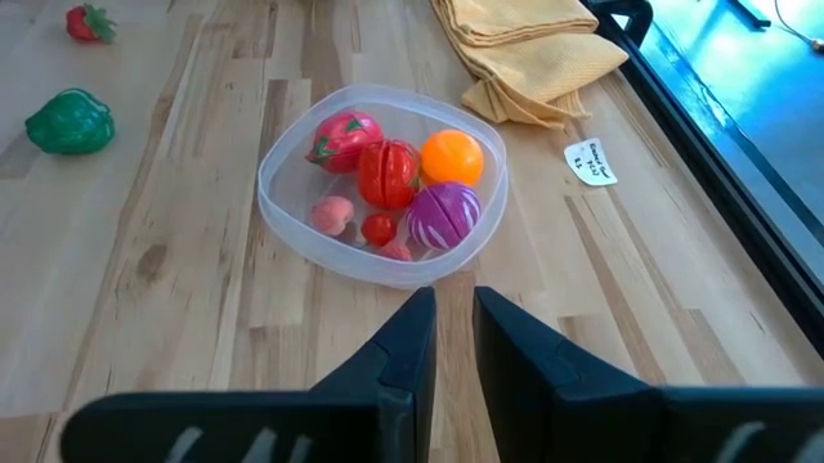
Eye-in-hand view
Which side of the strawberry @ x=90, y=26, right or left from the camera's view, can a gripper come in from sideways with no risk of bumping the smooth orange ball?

left

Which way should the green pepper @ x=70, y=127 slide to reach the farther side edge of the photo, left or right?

right

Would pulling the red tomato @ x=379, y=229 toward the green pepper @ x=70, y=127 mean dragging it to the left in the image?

yes

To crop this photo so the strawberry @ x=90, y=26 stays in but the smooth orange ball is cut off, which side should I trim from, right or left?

right

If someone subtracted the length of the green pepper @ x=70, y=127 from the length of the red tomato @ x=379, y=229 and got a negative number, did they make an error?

no

